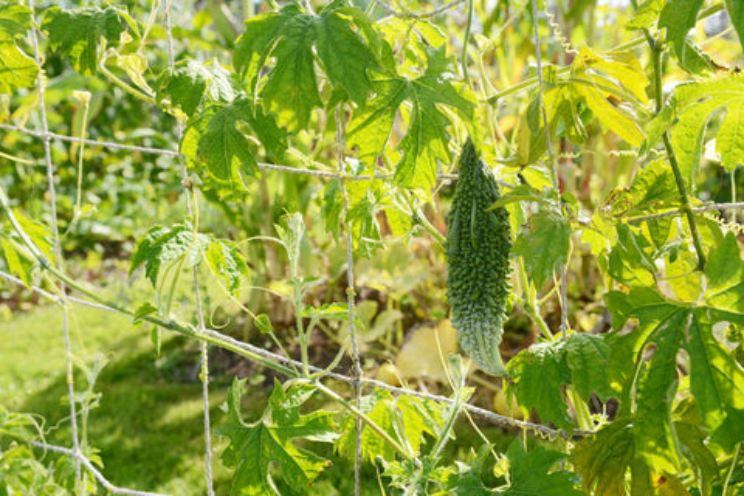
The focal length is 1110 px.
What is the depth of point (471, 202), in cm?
81.9
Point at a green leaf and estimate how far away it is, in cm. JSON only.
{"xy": [659, 394], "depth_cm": 78.3}
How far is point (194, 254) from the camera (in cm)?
96.7
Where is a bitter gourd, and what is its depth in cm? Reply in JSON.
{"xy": [479, 262], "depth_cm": 81.8}
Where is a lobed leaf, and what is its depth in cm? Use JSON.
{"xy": [82, 33], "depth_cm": 93.6}
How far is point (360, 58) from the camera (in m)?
0.79
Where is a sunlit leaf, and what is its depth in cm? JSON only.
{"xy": [416, 117], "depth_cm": 80.0}
